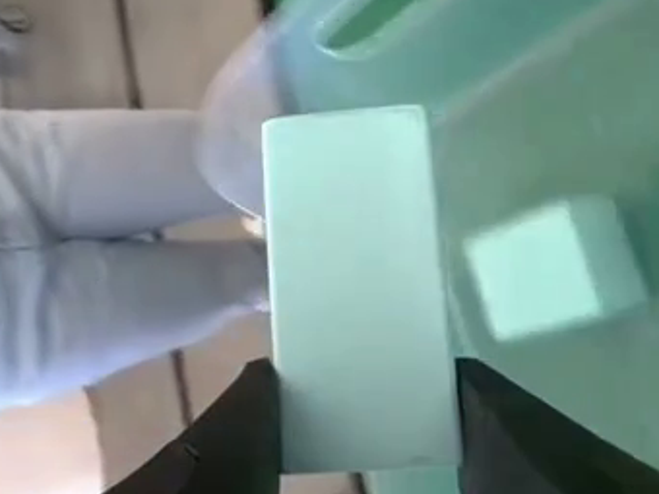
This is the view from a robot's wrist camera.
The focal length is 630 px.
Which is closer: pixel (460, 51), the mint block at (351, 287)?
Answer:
Going with the mint block at (351, 287).
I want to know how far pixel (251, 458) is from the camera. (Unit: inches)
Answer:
The camera is 2.8 inches from pixel (251, 458).
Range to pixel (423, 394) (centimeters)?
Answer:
Roughly 9.5 centimeters from the viewpoint.
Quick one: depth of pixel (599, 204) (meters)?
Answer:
Roughly 0.170 meters.
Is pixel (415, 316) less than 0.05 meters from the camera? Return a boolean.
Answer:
False
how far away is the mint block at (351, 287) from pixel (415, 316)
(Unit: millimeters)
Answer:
It comes to 11 millimeters.
